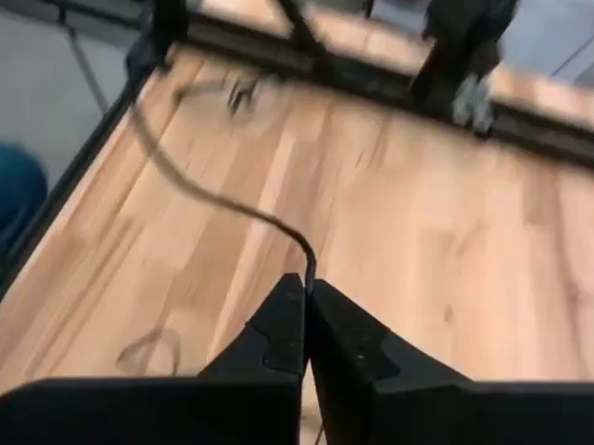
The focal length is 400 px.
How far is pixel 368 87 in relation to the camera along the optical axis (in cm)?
53.8

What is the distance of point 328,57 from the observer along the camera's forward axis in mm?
510

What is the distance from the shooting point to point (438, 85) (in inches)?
20.42

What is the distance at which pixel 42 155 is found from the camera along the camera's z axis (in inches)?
49.16

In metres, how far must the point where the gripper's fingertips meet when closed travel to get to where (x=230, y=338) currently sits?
0.27

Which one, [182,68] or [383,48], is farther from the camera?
[383,48]

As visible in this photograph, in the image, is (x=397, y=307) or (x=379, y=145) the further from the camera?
(x=379, y=145)

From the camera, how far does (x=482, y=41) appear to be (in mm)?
451

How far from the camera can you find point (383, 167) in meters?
0.50

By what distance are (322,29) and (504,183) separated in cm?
34.6

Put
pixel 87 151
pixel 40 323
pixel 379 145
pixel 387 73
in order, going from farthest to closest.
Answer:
pixel 387 73, pixel 379 145, pixel 87 151, pixel 40 323

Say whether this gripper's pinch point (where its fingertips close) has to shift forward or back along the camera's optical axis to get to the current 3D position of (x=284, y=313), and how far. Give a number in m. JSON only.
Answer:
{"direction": "back", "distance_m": 0.029}

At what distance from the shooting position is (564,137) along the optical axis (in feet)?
1.89

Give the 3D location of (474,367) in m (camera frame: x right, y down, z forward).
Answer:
(0.166, 0.137, 0.387)

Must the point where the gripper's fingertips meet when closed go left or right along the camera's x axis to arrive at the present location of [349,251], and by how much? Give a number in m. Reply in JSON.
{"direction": "right", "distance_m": 0.052}

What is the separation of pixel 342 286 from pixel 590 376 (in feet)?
0.84

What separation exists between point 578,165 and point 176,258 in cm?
53.8

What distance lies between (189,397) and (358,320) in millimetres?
50

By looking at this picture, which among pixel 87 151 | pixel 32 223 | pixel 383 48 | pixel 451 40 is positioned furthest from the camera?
pixel 383 48

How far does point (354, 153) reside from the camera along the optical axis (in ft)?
1.64

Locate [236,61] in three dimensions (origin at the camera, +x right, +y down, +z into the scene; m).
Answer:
(-0.081, -0.217, 0.534)

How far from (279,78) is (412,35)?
0.27 metres

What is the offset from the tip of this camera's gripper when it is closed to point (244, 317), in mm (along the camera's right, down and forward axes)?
(-51, 68, 256)

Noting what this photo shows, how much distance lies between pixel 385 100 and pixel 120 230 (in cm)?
37.3

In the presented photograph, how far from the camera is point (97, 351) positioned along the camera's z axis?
32.2 cm

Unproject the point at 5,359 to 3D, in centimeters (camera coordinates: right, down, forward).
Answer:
(-23.5, 11.0, 30.4)
